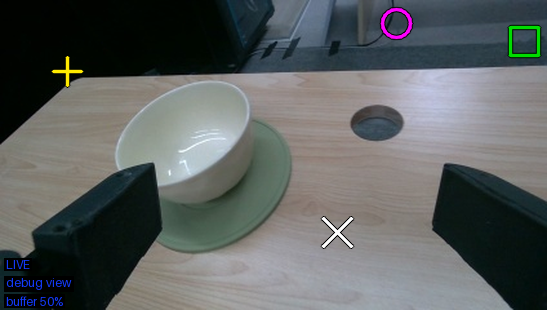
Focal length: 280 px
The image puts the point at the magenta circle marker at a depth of 1.49 meters.
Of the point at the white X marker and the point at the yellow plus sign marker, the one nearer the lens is the point at the white X marker.
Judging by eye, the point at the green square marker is 1.19 meters from the camera.
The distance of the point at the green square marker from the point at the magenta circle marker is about 0.55 meters.
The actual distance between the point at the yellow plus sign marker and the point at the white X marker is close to 1.23 meters.
